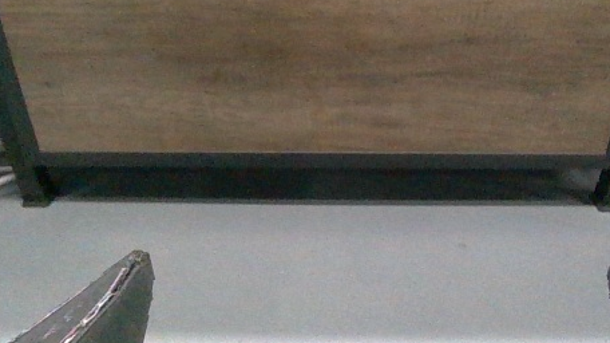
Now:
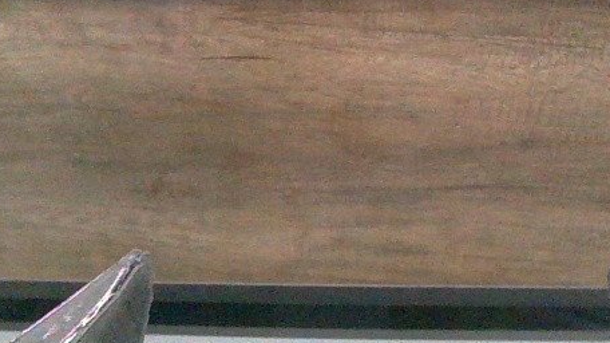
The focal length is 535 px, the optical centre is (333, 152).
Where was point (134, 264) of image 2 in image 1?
on the gripper
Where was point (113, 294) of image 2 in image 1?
on the gripper
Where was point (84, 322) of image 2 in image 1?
on the gripper
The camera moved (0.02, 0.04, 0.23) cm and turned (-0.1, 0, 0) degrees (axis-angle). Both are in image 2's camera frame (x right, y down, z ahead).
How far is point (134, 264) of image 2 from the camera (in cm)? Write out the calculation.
Match in image 1: it moves with the camera, so can't triangulate
Depth ≈ 9.3 cm
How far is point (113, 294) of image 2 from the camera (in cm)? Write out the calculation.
Match in image 1: it moves with the camera, so can't triangulate
Depth ≈ 8.4 cm
